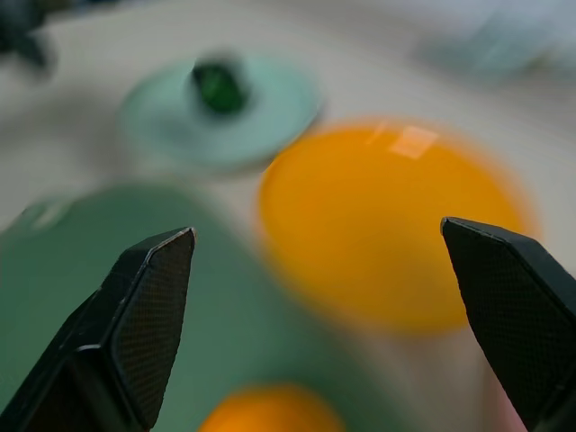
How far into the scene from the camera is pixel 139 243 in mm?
81

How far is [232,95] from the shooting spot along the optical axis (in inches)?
14.35

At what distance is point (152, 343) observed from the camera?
70mm

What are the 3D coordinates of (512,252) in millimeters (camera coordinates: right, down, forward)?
(47, 8, 72)

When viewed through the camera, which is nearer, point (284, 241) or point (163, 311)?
point (163, 311)

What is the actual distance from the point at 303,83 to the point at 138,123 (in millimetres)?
196

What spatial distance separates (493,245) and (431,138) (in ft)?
0.943

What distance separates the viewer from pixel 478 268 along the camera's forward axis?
0.275 feet

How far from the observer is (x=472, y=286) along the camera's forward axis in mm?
87

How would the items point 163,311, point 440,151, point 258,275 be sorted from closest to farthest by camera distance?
point 163,311
point 258,275
point 440,151

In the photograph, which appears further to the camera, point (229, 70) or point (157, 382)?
point (229, 70)

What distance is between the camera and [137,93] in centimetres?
38.9

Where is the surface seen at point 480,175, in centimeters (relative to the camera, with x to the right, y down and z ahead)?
(17.0, -3.4, 30.4)

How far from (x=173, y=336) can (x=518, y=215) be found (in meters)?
0.286

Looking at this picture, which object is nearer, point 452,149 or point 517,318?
point 517,318

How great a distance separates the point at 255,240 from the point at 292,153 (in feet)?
0.333

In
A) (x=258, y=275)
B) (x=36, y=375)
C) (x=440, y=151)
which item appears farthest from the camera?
(x=440, y=151)

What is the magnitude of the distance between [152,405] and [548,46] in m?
0.589

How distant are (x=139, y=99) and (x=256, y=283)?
26.3cm

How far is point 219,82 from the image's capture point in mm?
348

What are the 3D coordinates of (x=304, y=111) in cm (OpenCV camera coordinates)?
(2.3, -11.4, 38.5)

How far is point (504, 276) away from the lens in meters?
0.074

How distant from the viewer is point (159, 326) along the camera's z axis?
7.3cm
